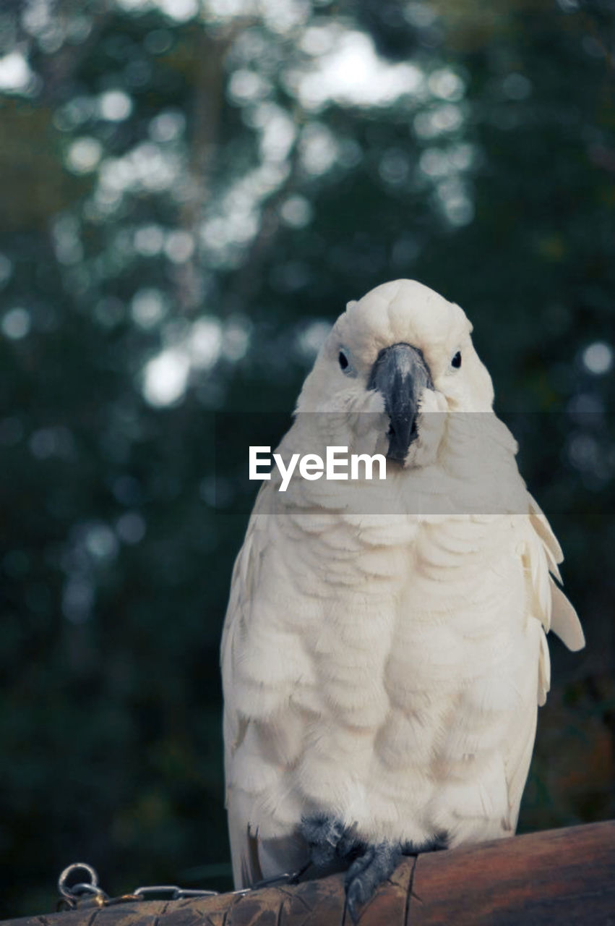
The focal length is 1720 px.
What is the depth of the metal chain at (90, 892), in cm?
80.1
